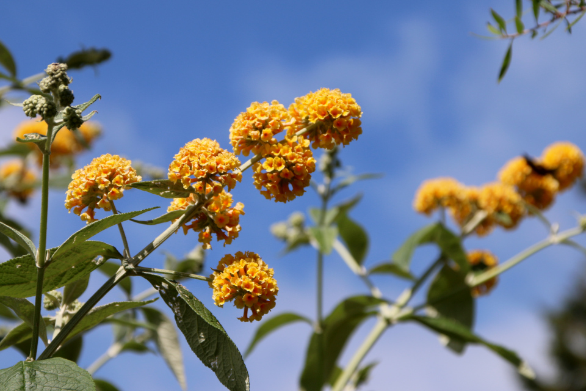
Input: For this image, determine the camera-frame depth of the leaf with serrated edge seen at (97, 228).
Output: Approximately 22.8 cm
